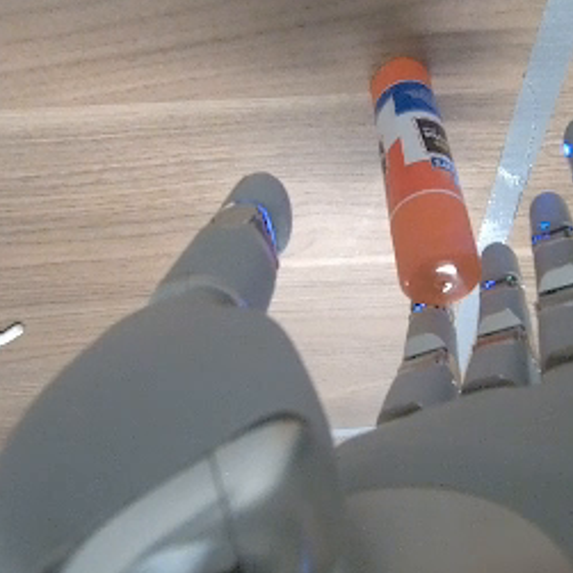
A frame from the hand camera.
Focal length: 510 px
- object width the glue stick near (434, 243): 2.3 cm
- the glue stick near (434, 243) distance from lens: 15.8 cm
